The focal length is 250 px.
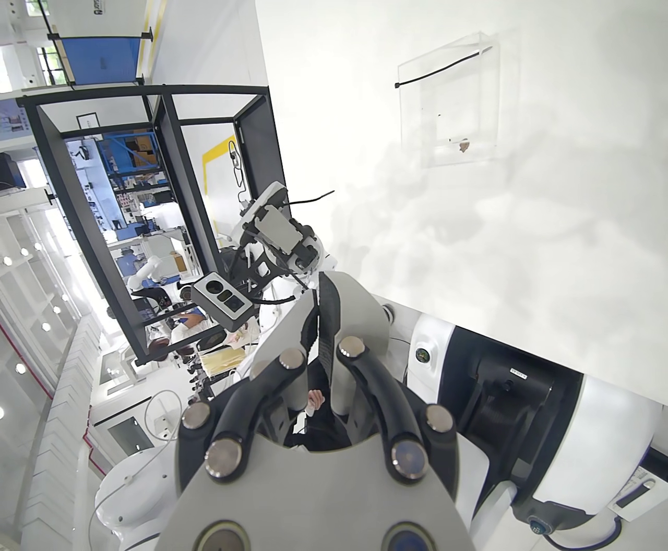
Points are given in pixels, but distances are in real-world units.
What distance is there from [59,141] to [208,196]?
2325 millimetres

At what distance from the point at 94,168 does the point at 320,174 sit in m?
3.968

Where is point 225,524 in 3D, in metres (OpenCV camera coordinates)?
(-0.020, 0.050, 0.047)

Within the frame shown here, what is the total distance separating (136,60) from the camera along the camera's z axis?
2802 millimetres

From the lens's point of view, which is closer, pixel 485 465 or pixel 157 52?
pixel 485 465

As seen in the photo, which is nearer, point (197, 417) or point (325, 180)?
point (197, 417)

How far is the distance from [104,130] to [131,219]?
3144mm

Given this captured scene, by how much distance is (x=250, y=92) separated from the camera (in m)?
0.862

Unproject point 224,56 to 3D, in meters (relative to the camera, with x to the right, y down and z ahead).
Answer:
(-0.706, -1.487, 1.643)

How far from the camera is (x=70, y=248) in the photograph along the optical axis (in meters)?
3.780

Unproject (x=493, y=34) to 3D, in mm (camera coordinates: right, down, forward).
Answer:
(166, -236, 225)

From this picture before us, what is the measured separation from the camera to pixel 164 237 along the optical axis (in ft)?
10.541

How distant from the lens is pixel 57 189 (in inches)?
22.93

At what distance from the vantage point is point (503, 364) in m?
0.677

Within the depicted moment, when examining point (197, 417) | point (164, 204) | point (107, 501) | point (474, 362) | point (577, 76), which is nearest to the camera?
point (197, 417)

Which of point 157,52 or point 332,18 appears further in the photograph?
point 157,52

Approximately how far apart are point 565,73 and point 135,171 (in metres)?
4.196

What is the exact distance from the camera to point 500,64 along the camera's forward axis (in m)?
0.231

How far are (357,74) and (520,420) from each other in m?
0.879

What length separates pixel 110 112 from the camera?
115.05 inches

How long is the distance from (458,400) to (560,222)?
70.7cm

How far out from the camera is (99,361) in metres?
4.026

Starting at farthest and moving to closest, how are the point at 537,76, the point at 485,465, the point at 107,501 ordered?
the point at 485,465 → the point at 107,501 → the point at 537,76
